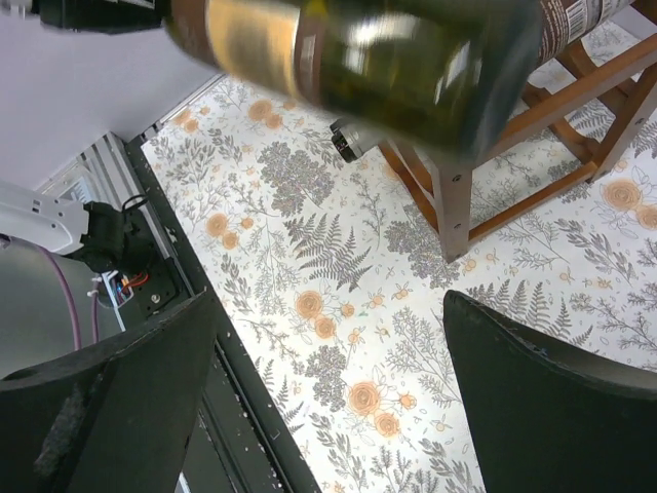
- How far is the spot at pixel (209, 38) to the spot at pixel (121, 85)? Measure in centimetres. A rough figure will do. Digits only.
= 66
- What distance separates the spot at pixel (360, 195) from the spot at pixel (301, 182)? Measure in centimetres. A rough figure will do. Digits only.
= 10
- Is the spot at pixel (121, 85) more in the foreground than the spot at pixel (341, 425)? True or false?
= False
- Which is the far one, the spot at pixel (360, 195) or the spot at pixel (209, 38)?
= spot at pixel (360, 195)
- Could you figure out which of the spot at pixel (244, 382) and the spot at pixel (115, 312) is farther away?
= spot at pixel (115, 312)
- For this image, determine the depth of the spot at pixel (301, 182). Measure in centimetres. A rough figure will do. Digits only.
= 64
